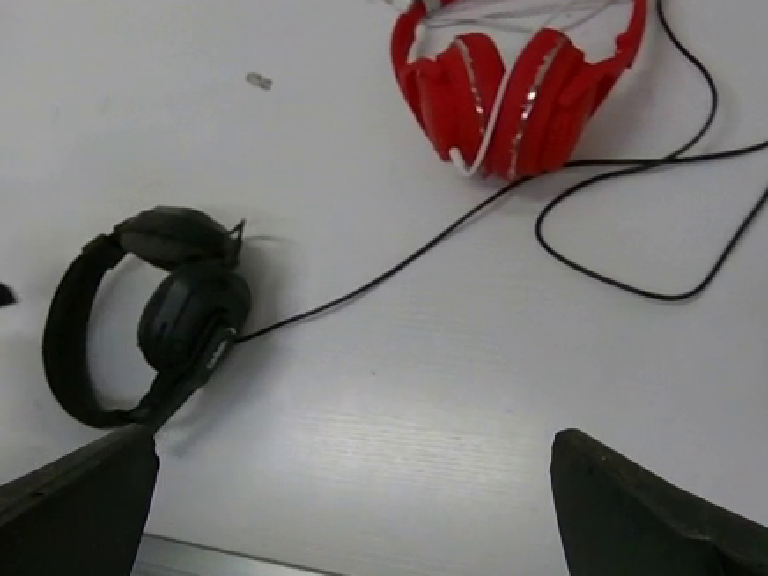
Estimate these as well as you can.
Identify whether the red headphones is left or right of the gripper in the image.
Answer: Right.
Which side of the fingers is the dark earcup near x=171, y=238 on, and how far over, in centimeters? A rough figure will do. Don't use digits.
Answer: Fourteen centimetres left.
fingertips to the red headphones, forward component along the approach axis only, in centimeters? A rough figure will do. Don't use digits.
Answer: Twenty-eight centimetres.
